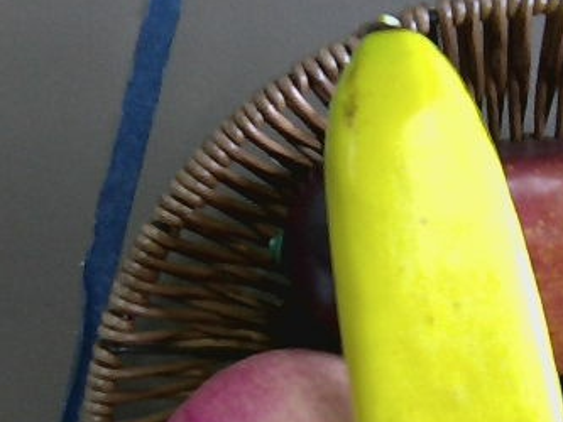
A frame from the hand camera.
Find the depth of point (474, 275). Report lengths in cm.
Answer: 13.2
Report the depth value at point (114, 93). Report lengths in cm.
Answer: 23.9
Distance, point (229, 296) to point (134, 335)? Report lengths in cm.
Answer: 2.8
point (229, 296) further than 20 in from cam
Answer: No
